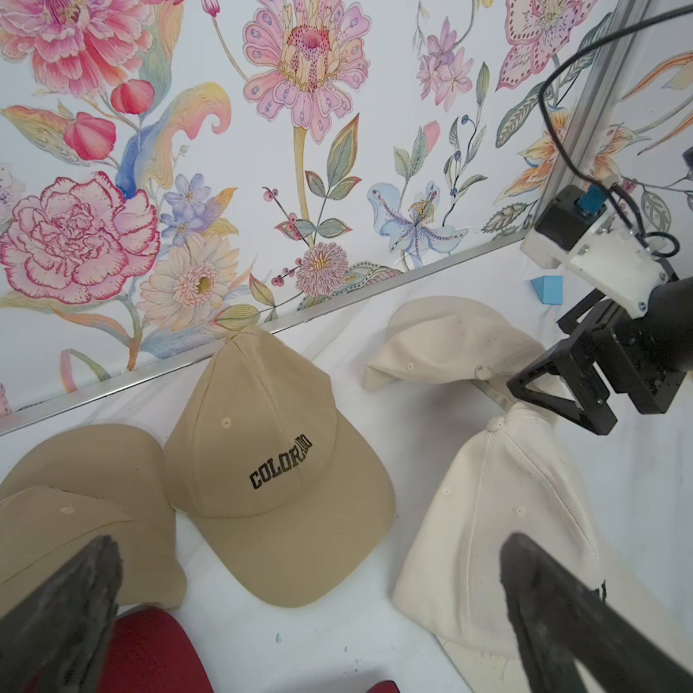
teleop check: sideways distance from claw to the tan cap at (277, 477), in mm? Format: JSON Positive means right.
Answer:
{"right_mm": -30}
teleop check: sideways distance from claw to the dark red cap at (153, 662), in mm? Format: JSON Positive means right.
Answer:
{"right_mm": -109}
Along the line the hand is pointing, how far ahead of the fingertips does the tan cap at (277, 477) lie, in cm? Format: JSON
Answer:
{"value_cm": 19}
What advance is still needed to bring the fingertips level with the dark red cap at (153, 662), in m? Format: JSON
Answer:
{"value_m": 0.08}
